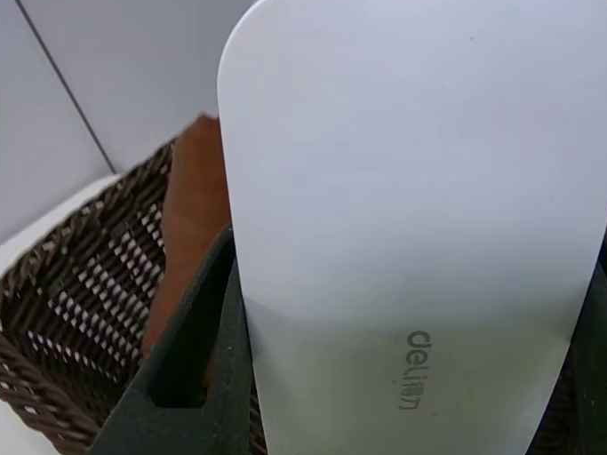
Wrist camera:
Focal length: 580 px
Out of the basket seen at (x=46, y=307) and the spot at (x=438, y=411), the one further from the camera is the basket seen at (x=46, y=307).
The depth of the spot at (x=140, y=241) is 409 millimeters.
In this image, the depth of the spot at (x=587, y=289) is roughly 110 millimeters.
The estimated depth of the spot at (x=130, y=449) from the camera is 79 millimeters.
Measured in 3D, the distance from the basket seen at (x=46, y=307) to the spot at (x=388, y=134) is 312 millimeters.
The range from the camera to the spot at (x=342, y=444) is 138 millimeters.
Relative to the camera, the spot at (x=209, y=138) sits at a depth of 369 millimeters.
